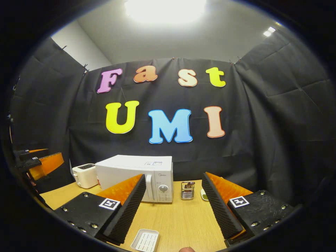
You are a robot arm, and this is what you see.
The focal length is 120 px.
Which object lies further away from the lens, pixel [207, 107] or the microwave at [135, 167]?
pixel [207, 107]
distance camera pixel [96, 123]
about 90.8 centimetres
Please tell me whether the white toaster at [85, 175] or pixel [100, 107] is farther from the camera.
pixel [100, 107]
